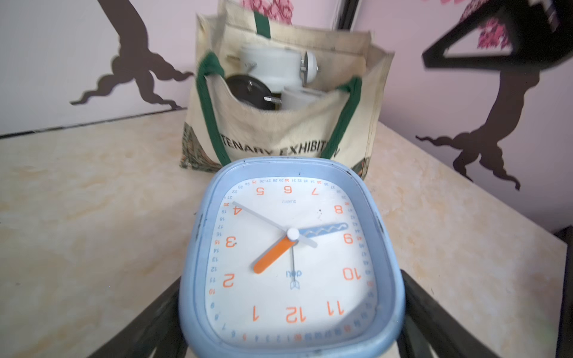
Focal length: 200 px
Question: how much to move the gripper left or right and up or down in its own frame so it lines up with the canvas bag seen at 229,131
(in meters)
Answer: 0.065 meters to the left, then 0.025 meters up

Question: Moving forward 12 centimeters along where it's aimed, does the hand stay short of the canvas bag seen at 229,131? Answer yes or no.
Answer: Yes

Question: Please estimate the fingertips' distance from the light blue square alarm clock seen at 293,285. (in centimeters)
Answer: 0.7 centimeters

